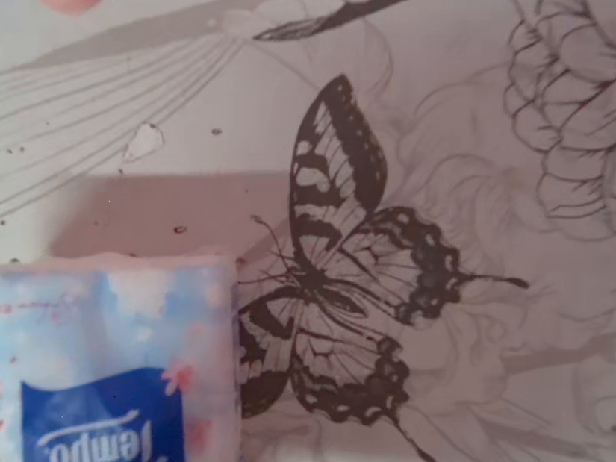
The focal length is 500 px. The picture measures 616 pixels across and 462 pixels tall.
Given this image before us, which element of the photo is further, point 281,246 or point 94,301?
point 281,246

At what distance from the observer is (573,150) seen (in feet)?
0.423

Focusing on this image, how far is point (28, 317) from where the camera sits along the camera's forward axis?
0.310 ft

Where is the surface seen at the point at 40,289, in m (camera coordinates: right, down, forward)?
(-0.054, 0.011, 0.095)

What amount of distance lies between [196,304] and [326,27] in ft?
0.237

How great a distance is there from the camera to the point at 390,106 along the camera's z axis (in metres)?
0.127

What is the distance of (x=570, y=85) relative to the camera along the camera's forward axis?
0.129 m

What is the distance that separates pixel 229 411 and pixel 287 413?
2.8 centimetres

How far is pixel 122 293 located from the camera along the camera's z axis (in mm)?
96

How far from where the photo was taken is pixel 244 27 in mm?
126

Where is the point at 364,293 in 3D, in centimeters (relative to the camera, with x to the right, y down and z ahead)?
(1.3, 1.4, 12.5)

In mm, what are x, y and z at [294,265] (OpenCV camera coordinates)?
(-4, 8, 125)

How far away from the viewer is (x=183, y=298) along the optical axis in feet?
0.317

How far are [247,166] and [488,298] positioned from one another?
6.5 cm

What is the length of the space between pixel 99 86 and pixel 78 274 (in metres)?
0.052

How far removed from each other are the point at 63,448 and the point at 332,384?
0.202ft

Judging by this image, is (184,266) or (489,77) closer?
(184,266)

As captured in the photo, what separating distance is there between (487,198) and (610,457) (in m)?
0.062

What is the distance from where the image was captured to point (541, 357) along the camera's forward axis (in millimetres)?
127

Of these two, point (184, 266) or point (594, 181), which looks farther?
point (594, 181)

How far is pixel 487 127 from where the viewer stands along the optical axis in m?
0.128
